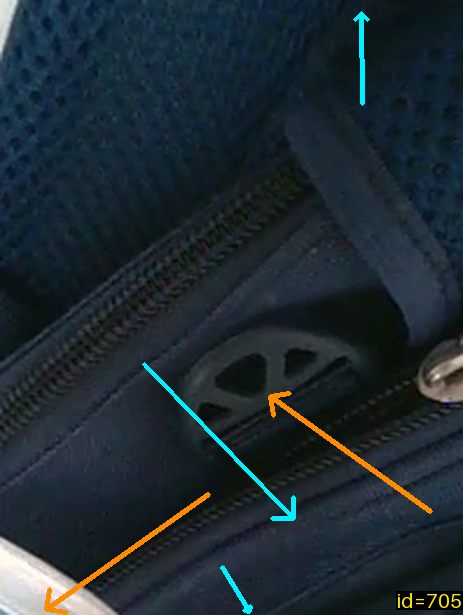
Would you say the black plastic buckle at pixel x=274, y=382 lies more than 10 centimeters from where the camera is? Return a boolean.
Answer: True
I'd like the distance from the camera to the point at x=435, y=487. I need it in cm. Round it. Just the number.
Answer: 15
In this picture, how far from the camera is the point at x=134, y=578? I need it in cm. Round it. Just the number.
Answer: 15
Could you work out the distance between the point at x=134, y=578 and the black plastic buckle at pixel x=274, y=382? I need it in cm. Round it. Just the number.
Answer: 4
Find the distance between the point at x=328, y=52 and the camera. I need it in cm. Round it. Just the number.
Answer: 15
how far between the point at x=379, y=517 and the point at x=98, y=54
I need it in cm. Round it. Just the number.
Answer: 9
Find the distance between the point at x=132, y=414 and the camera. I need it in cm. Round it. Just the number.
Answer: 15
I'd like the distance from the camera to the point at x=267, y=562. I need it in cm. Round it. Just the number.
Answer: 15
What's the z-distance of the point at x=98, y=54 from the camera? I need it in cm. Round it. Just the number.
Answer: 15
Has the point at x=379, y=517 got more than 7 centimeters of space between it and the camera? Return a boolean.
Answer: True
